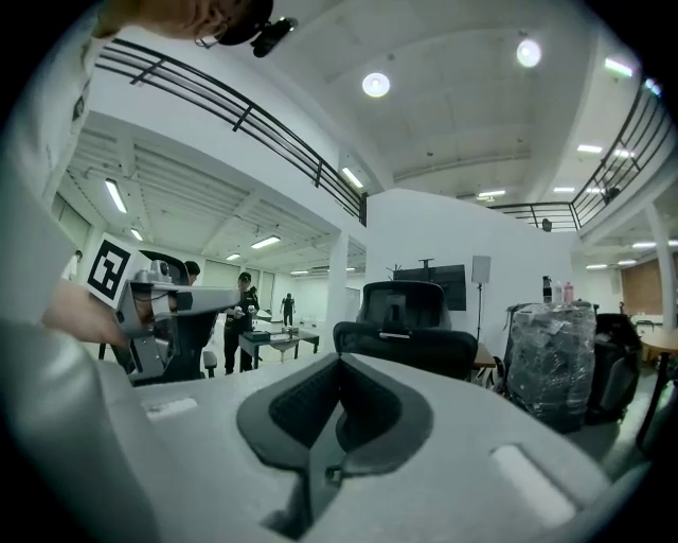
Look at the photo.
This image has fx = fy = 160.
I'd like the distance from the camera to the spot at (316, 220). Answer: Approximately 2427 millimetres.
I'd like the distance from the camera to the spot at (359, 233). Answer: Approximately 3230 millimetres.
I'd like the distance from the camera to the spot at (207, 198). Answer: Approximately 2029 millimetres.
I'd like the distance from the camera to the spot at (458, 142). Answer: Approximately 3712 millimetres.
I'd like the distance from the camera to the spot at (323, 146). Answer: Approximately 2894 millimetres.
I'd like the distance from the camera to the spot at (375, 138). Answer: Approximately 4347 millimetres.
